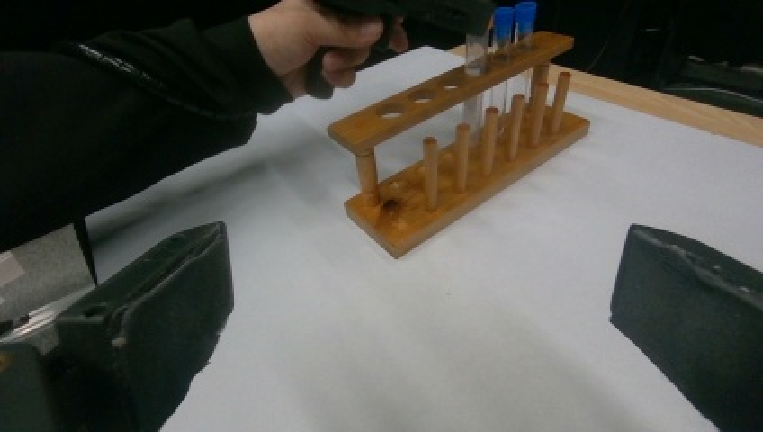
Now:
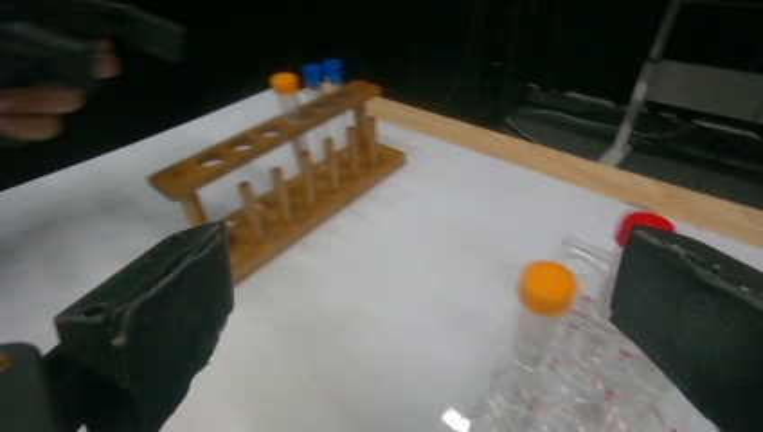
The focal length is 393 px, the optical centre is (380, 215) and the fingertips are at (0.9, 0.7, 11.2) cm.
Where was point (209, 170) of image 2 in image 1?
[388, 123]
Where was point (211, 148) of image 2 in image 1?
[392, 98]
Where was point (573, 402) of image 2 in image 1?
out of view
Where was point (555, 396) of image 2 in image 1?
out of view
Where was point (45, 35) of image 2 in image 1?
out of view
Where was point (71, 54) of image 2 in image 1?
out of view
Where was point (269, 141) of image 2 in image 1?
[447, 95]
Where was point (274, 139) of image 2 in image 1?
[453, 93]
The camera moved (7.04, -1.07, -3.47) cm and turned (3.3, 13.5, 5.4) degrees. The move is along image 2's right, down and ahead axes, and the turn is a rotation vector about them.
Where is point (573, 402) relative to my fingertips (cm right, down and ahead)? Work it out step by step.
Same point in image 1: out of view, so can't triangulate
Depth by eye ≈ 16.7 cm
Right of the camera = (x - centre x) · depth / focal length = (573 - 380) · 16.7 / 393 = 8.2 cm
Down from the camera = (y - centre y) · depth / focal length = (402 - 215) · 16.7 / 393 = 7.9 cm
Offset = (right, down, depth) - fingertips = (8.2, 7.9, 16.7) - (0.9, 0.7, 11.2) = (7.3, 7.2, 5.5) cm
Would the fingertips close on that exact spot? no
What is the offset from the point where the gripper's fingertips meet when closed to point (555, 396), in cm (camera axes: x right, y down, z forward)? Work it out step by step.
Same point in image 1: out of view, so can't triangulate
Depth by eye ≈ 16.9 cm
Right of the camera = (x - centre x) · depth / focal length = (555 - 380) · 16.9 / 393 = 7.5 cm
Down from the camera = (y - centre y) · depth / focal length = (396 - 215) · 16.9 / 393 = 7.8 cm
Offset = (right, down, depth) - fingertips = (7.5, 7.8, 16.9) - (0.9, 0.7, 11.2) = (6.6, 7.1, 5.7) cm
Would the fingertips close on that exact spot? no
